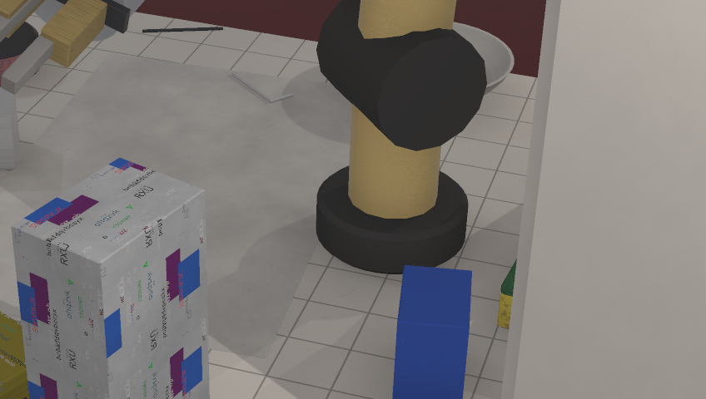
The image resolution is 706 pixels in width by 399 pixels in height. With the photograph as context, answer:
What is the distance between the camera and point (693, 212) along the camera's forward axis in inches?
26.77

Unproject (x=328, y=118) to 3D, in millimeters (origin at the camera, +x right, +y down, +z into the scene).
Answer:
(-21, -69, 1249)

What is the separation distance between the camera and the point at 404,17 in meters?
0.972

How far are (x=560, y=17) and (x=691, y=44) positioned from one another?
6.0 cm

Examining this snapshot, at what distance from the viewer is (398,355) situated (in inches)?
35.87

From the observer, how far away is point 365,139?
3.380 ft

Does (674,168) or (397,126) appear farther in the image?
(397,126)

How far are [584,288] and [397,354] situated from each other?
0.210m

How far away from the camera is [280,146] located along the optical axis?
1.206 meters

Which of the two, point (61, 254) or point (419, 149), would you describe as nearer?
point (61, 254)

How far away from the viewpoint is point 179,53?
1345 mm

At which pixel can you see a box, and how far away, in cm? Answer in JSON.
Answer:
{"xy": [432, 333], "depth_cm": 90.0}

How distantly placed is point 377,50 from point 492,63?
0.343 meters

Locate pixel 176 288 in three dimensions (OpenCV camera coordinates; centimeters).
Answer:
(-10.0, 5.1, 83.6)

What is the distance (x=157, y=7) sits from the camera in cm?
304.0

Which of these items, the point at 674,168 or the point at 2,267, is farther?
the point at 2,267

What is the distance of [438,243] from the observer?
1.049m

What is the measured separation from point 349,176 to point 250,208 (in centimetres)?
9.6
